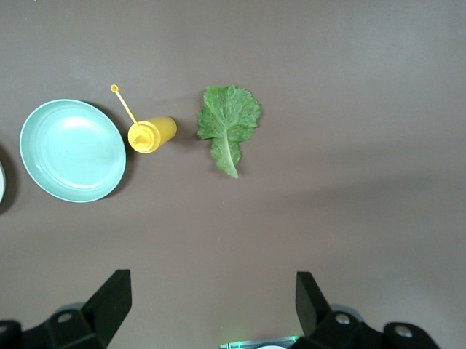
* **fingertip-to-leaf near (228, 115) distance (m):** 0.399
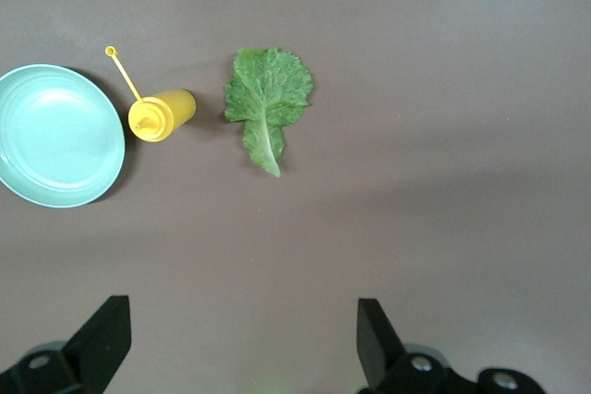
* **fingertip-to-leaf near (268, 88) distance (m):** 0.393
